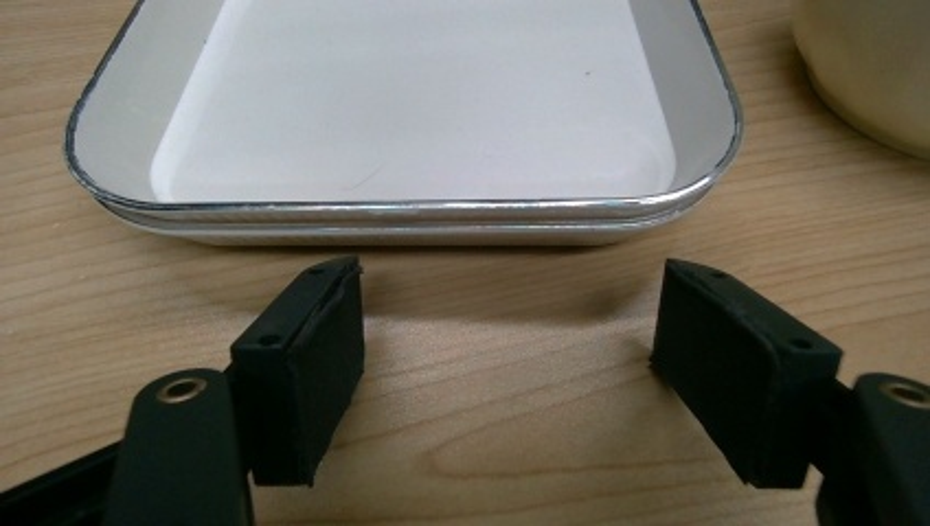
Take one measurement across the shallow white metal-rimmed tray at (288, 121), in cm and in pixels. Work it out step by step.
Actual size ≈ 15.0 cm
Opposite edges: (71, 121), (740, 121)
Apparent size = 740 - 71 = 669 px
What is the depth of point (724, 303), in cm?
7.3
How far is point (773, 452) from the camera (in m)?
0.065
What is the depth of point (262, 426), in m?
0.065
